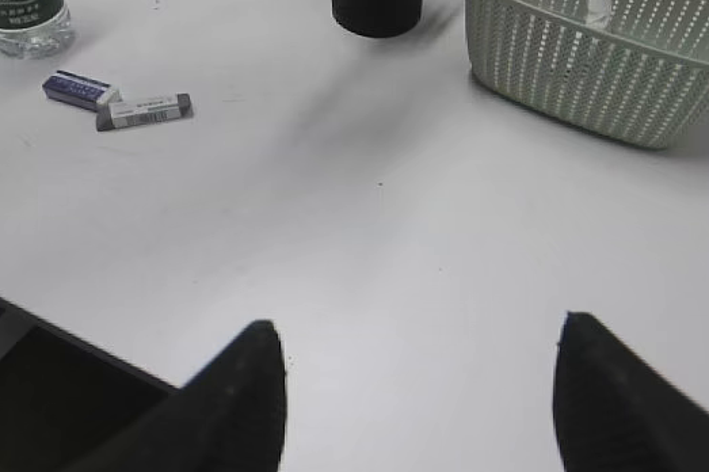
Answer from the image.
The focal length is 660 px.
(1) if the hand moves 19 centimeters straight ahead, does it still fall short of the eraser located at (x=71, y=88)
Solution: Yep
(2) What distance is the basket located at (x=637, y=77) from the camera at? A rough figure will do. Reply in plain English.
Solution: 43 centimeters from the camera.
(3) how much left or right till im lined up with the basket located at (x=637, y=77)
A rough figure will do. Reply in plain English.
Solution: 14 centimeters to the right, approximately.
(4) Should the end effector go left or right so it's aligned with the eraser located at (x=71, y=88)? Reply in plain English.
Solution: Should be left.
